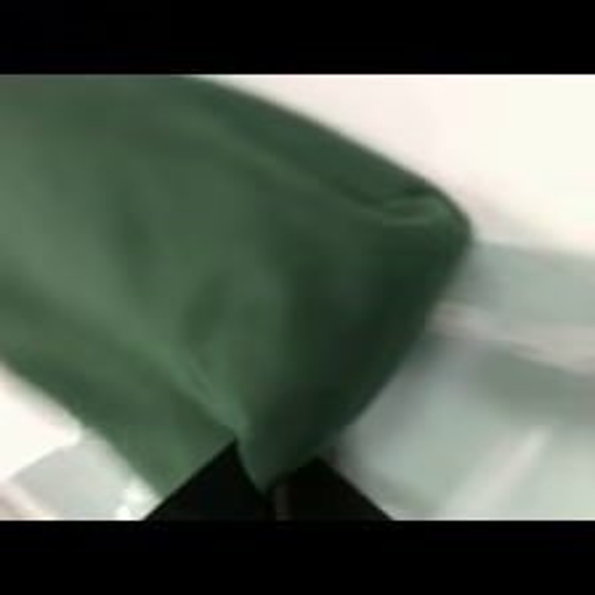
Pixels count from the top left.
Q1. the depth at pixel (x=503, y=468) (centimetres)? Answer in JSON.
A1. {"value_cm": 15.7}

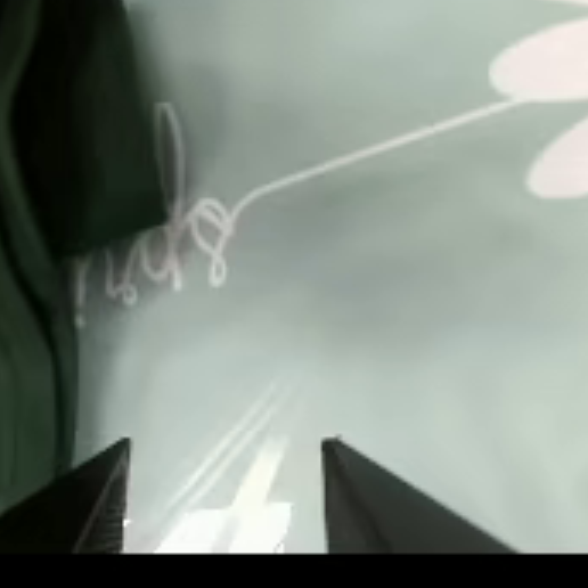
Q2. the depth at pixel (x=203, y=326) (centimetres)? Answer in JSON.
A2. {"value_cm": 21.0}

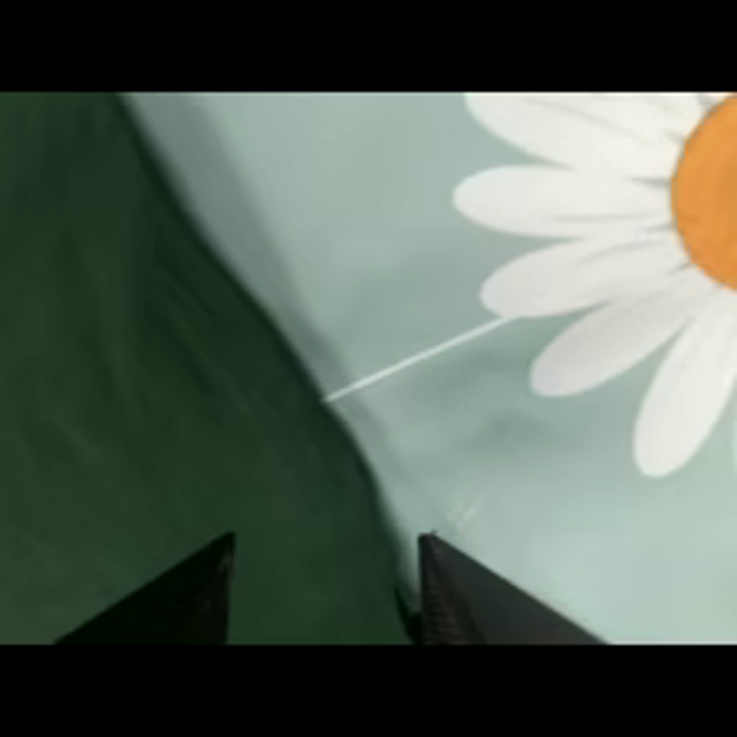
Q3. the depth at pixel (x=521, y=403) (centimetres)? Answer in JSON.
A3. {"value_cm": 18.0}

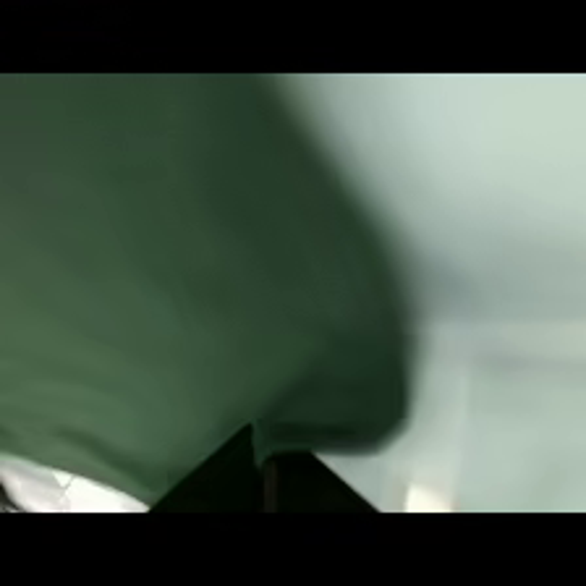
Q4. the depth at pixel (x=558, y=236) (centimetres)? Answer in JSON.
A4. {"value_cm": 12.2}

